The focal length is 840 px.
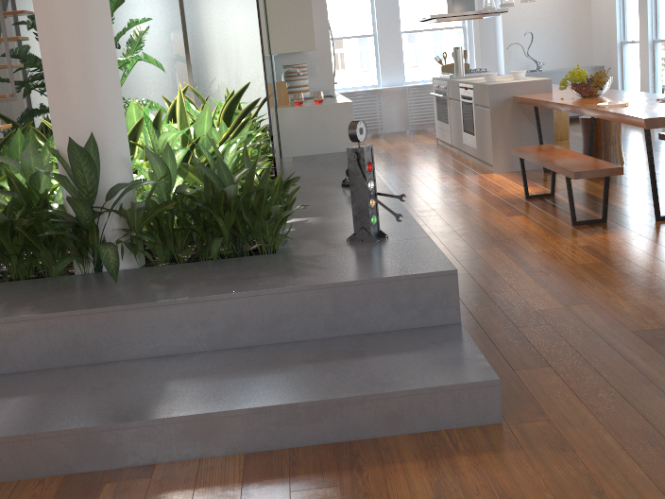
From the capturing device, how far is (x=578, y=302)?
391cm

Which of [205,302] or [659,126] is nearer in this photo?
[205,302]

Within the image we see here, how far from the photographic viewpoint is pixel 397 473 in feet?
8.28

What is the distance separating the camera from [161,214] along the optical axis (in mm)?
3872

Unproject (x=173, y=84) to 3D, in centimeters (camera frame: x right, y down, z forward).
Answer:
(-151, -157, 791)

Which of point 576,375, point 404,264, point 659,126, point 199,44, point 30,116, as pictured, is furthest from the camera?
point 199,44

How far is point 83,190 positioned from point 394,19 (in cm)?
931

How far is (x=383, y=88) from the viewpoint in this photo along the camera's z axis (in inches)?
481

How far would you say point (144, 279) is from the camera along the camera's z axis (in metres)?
3.60

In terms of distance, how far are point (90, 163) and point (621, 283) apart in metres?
2.58

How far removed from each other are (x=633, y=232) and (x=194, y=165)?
2.69 metres

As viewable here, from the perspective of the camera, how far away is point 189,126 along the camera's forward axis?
4701mm

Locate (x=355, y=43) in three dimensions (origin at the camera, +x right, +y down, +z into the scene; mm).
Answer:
(345, -3061, 12349)

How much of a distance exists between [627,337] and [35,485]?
2.29m

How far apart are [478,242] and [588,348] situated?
1.95 metres

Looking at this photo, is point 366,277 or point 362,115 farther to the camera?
point 362,115

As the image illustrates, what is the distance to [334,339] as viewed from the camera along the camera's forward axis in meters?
3.28

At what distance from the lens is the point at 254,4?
7.79m

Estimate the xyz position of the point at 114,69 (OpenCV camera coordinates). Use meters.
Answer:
(-0.98, -0.81, 3.75)

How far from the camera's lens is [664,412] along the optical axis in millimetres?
2742

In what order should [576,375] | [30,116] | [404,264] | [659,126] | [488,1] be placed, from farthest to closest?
[488,1]
[30,116]
[659,126]
[404,264]
[576,375]

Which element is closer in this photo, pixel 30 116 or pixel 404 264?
pixel 404 264

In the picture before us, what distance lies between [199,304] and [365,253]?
80cm
